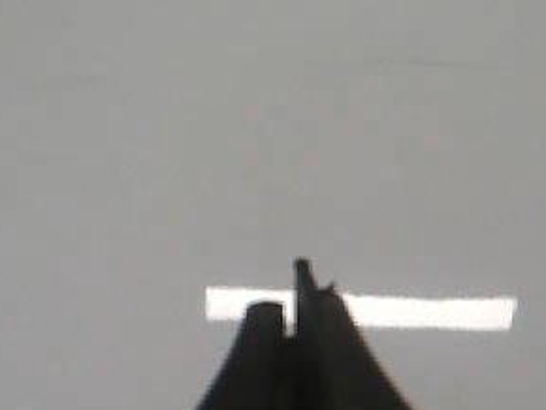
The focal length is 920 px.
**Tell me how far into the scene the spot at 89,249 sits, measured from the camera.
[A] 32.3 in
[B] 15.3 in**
B

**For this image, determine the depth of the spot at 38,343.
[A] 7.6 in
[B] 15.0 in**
B

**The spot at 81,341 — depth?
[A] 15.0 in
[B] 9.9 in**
A

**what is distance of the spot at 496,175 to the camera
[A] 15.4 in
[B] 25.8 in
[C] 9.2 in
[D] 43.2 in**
A

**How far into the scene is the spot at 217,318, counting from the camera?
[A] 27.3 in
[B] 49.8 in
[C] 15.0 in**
C

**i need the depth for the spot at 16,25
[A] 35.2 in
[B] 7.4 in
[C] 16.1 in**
C

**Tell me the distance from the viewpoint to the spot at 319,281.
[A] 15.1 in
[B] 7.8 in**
A

